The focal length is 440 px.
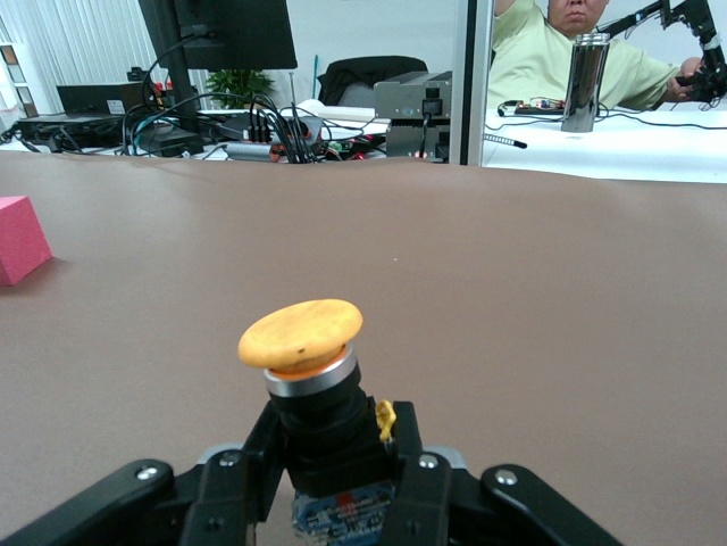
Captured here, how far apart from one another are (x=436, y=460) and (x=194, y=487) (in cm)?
6.3

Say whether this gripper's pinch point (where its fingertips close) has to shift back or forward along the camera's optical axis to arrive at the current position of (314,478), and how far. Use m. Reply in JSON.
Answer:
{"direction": "back", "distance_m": 0.037}

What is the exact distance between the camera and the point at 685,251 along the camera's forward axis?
1.185 ft

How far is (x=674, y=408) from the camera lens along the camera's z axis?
213mm

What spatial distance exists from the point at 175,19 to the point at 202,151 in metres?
0.295

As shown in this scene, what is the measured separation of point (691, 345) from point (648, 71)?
163.4 centimetres

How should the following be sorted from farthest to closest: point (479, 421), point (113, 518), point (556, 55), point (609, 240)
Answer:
point (556, 55) > point (609, 240) > point (479, 421) > point (113, 518)

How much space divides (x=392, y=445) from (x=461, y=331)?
0.152 m

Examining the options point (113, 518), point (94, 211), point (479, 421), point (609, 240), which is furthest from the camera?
point (94, 211)

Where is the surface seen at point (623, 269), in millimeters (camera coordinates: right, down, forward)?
(200, -7, 341)

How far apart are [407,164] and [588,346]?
432mm

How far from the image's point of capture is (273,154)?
29.81 inches

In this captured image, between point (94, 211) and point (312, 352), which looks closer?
point (312, 352)

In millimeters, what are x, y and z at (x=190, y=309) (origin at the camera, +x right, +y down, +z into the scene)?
(-128, 23, 317)

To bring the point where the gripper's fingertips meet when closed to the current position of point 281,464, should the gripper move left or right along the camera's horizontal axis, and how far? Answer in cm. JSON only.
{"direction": "left", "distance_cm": 1.8}

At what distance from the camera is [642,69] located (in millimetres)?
1481

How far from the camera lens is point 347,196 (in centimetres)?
53.4

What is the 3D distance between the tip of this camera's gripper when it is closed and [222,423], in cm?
8.3

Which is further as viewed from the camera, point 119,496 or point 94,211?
point 94,211

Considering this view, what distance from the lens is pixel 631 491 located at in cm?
17.6

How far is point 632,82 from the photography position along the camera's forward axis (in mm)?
1482

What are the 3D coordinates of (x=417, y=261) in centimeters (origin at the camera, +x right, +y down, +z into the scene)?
(4.2, -1.4, 37.1)

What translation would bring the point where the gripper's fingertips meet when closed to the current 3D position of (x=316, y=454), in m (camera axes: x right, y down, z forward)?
(-0.004, -0.011, -0.037)

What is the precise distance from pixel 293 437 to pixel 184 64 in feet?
3.395

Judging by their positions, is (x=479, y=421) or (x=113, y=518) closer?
(x=113, y=518)

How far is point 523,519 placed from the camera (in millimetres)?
95

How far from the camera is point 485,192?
520mm
